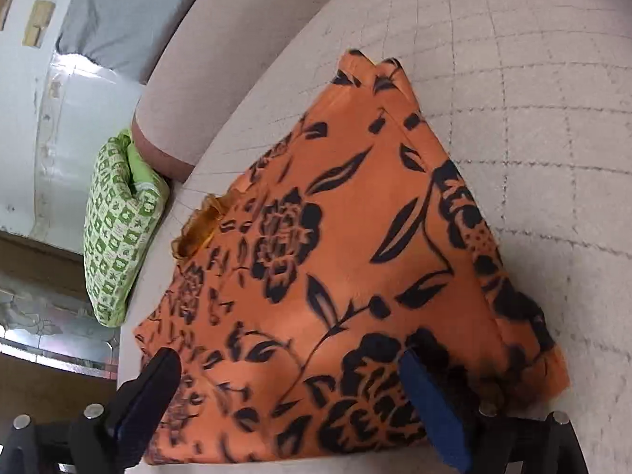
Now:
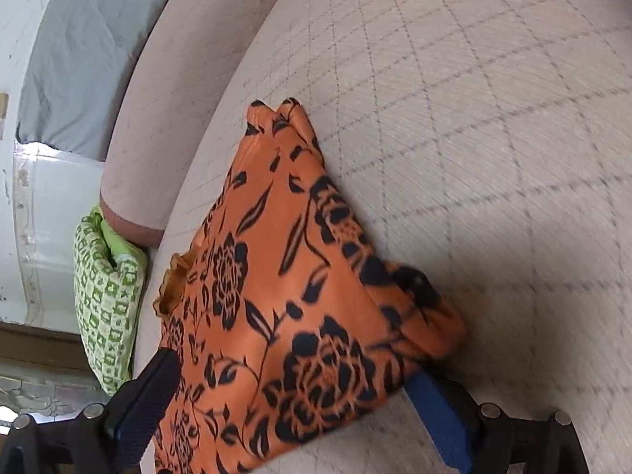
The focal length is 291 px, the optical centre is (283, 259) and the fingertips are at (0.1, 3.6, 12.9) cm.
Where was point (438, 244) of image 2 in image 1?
[555, 281]
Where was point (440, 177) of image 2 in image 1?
[571, 209]
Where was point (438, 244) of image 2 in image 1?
[556, 280]
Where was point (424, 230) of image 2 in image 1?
[543, 260]
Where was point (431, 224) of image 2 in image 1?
[553, 257]
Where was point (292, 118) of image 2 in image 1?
[395, 81]
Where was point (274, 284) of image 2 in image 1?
[360, 270]
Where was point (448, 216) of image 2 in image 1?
[572, 255]
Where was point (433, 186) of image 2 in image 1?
[562, 216]
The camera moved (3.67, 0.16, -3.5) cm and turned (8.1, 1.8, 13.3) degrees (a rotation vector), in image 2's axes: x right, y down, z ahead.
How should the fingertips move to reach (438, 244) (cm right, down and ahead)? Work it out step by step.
Same point in image 1: (555, 281)
Lens distortion: too large to triangulate
Depth by eye ≈ 11.3 cm
Right of the camera ≈ 6.7 cm
Down from the camera ≈ -0.7 cm
From the fingertips = (right, down, depth) − fingertips = (6.7, -0.7, 11.3) − (0.1, 3.6, 12.9) = (6.6, -4.3, -1.6) cm
Between the fingers? no
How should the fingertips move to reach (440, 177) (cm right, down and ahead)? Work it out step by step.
Same point in image 1: (571, 209)
Lens distortion: too large to triangulate
Depth by eye ≈ 11.5 cm
Right of the camera ≈ 7.2 cm
Down from the camera ≈ -3.8 cm
From the fingertips = (right, down, depth) − fingertips = (7.2, -3.8, 11.5) − (0.1, 3.6, 12.9) = (7.1, -7.4, -1.4) cm
Between the fingers? no
